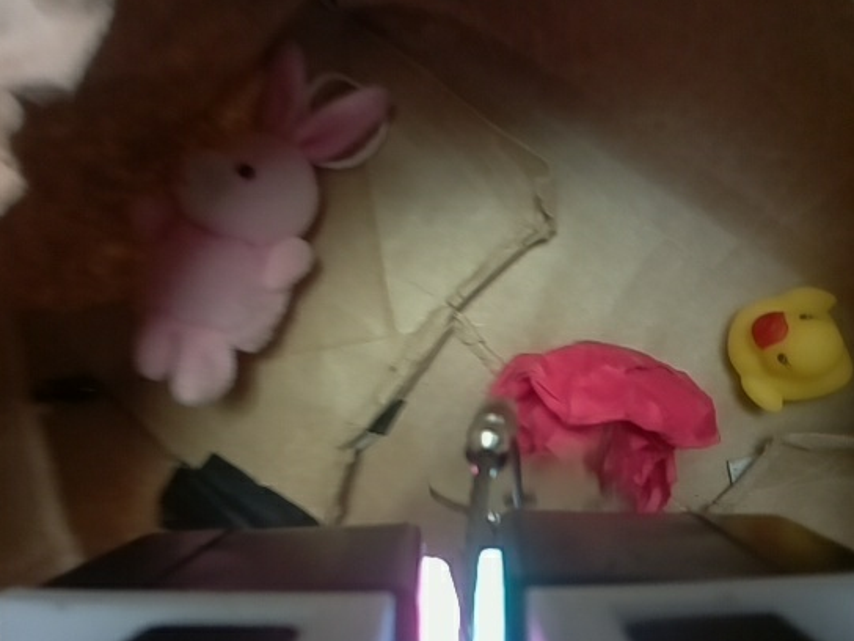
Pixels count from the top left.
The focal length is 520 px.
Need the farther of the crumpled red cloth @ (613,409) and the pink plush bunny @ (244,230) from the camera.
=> The pink plush bunny.
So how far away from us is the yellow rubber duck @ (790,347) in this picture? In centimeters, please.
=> About 12.5 cm.
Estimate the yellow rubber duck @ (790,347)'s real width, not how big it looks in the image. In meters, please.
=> About 0.027 m.
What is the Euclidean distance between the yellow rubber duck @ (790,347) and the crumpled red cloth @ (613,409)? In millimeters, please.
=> About 51 mm.
